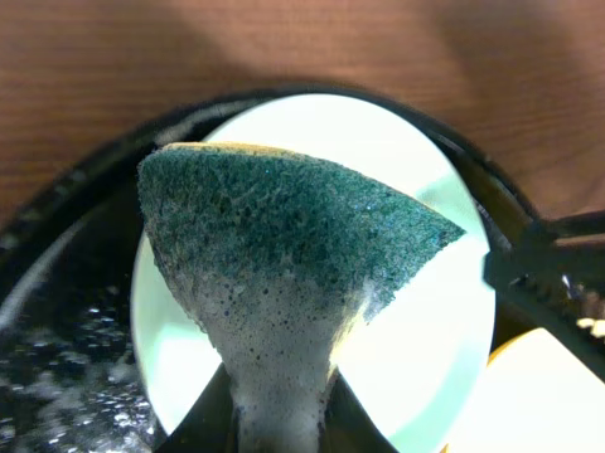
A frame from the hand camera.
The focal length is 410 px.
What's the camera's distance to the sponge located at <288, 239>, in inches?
3.0in
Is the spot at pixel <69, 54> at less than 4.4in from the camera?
no
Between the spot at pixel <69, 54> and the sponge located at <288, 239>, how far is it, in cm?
15.5cm
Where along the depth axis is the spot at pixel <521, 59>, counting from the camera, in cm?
29.9cm
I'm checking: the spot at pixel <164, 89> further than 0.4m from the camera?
no
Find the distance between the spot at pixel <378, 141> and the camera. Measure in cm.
21.3cm
